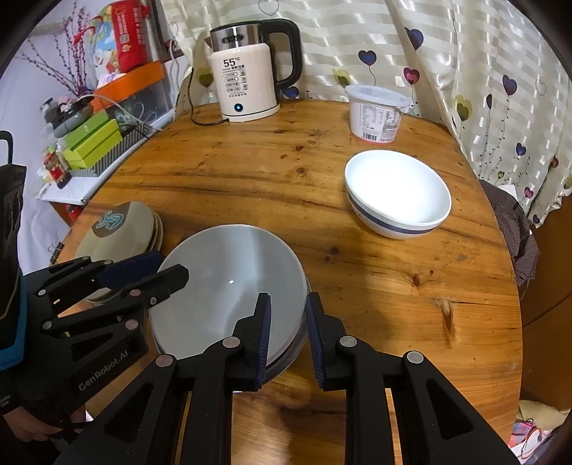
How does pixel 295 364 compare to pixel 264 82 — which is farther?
pixel 264 82

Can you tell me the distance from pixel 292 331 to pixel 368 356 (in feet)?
0.19

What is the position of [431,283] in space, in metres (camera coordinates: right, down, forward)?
(0.147, 0.041, 0.184)

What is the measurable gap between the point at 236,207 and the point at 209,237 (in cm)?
10.5

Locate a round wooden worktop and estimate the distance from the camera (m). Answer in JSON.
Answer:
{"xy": [250, 186], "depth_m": 0.289}

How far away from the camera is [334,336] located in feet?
0.27

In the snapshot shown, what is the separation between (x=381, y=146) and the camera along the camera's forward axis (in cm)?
33.5

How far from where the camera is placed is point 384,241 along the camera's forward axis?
0.22 meters

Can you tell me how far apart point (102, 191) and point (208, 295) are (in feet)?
1.37

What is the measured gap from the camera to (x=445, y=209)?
165mm

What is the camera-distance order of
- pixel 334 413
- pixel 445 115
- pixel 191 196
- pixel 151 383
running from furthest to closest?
pixel 445 115, pixel 191 196, pixel 334 413, pixel 151 383

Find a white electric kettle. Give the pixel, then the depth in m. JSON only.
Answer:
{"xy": [247, 75], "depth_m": 0.350}

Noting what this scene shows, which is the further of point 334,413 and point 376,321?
point 376,321

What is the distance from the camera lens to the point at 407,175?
213 millimetres

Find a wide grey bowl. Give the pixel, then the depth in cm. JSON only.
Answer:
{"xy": [232, 286], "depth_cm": 18.0}

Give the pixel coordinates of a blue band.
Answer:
(393, 227)

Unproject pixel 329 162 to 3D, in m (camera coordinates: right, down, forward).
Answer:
(0.066, -0.121, 0.309)

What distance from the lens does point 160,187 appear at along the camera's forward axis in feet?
1.04

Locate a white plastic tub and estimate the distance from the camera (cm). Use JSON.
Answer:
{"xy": [375, 114], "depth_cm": 29.1}

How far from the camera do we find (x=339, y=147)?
1.099 ft

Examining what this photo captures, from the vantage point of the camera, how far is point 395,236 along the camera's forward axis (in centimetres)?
18.2

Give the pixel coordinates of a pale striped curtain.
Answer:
(411,43)

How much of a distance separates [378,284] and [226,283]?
138mm
